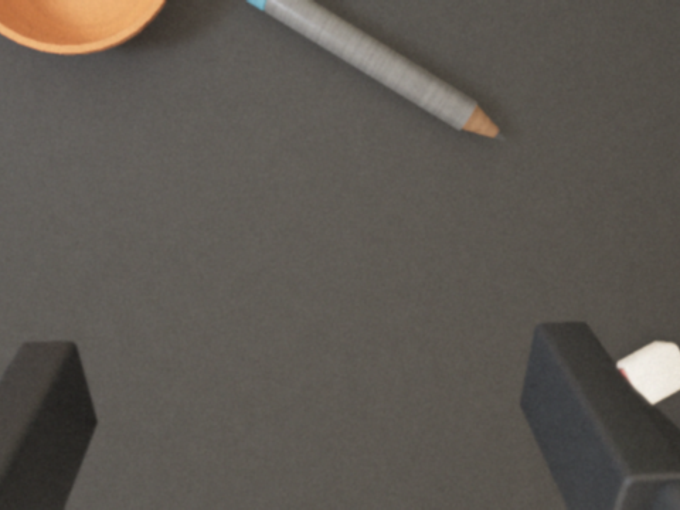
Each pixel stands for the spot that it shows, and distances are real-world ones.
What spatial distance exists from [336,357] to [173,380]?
0.080 meters

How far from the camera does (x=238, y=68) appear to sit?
11.32 inches

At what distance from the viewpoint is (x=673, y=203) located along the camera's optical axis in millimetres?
304

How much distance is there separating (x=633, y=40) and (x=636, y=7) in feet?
0.053

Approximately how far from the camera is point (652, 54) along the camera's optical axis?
0.988ft

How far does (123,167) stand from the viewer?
0.285m

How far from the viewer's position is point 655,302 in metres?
0.304

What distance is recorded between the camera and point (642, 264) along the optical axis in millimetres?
304

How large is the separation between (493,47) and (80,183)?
0.693 feet

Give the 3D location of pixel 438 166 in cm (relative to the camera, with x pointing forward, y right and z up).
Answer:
(29.5, 4.8, 4.4)

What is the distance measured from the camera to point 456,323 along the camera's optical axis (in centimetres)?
29.8

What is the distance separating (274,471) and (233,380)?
0.161 feet

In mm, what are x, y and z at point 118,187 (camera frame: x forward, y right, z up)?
(285, -106, 32)

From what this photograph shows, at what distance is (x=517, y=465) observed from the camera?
0.302 meters
